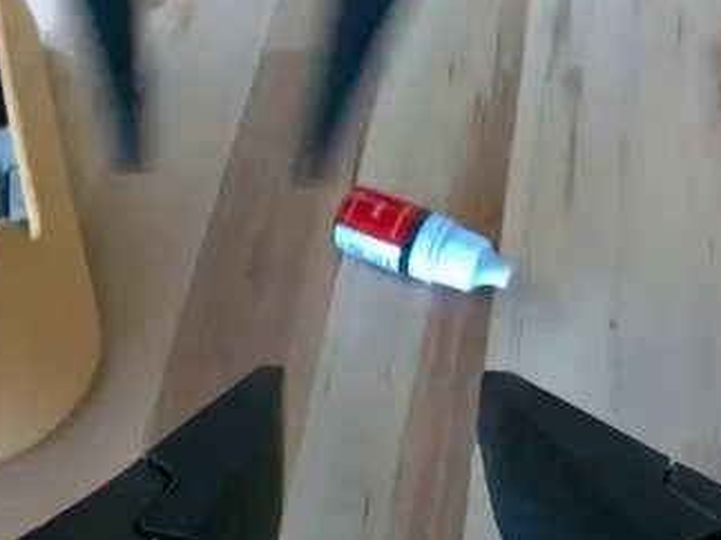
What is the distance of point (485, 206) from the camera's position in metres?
0.211

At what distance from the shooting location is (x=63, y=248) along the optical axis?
0.184 metres

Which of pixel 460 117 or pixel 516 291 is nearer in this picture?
pixel 516 291

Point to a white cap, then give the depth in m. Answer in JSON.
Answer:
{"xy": [425, 246], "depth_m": 0.194}

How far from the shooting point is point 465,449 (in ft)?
0.595

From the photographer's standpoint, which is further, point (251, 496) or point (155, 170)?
point (155, 170)

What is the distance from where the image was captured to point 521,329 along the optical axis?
0.193m

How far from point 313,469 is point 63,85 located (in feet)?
0.562

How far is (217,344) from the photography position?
20.5 centimetres

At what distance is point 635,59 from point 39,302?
0.608ft

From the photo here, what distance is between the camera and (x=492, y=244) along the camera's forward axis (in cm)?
20.6

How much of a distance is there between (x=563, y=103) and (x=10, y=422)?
0.587 feet

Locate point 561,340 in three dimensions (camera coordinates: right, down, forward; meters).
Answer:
(0.052, 0.018, 0.190)

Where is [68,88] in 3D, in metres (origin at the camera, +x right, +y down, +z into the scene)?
(-0.107, -0.066, 0.260)

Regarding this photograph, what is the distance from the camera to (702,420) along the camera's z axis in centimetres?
17.6

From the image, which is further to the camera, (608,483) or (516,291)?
(516,291)

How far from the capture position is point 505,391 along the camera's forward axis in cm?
9.8

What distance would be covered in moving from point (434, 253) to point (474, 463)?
0.055 meters
